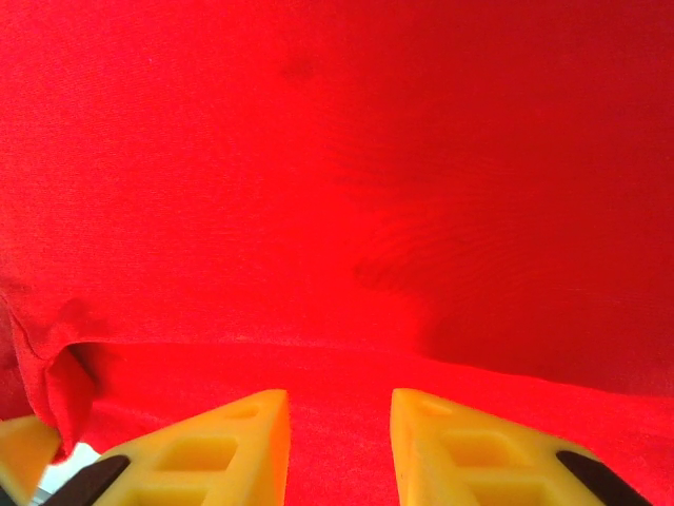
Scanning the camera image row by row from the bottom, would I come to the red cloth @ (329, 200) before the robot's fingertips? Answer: No.
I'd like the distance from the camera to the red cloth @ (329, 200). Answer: 4.2 inches.
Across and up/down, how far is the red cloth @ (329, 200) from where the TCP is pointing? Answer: Left 0.1 inches, then up 1.5 inches.
